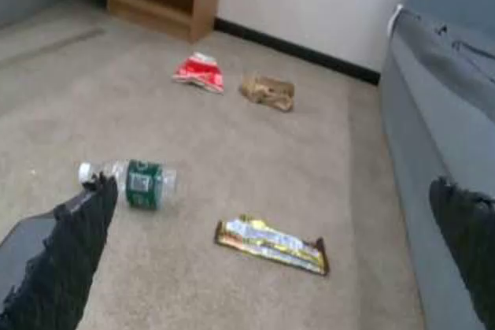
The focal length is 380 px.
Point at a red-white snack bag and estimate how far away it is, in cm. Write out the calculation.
Location: (199, 72)
Opposite edges: (181, 64), (223, 77)
Size in the image = √((223 − 181)² + (77 − 64)²) = 44 px
Real size ≈ 14.1 cm
Distance = focal length × real size ÷ size in the image = 380 × 14.1 ÷ 44 = 121.8 cm
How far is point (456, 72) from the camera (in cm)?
69.7
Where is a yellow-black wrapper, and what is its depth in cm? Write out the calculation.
Location: (271, 244)
Opposite edges: (217, 226), (327, 258)
Size in the image = √((327 − 217)² + (258 − 226)²) = 115 px
Real size ≈ 21.1 cm
Distance = focal length × real size ÷ size in the image = 380 × 21.1 ÷ 115 = 69.7 cm
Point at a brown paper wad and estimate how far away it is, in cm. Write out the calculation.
Location: (267, 91)
Opposite edges: (241, 83), (293, 99)
Size in the image = √((293 − 241)² + (99 − 83)²) = 54 px
Real size ≈ 17.8 cm
Distance = focal length × real size ÷ size in the image = 380 × 17.8 ÷ 54 = 125.3 cm
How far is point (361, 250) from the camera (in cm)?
78.1
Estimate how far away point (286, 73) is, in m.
1.611
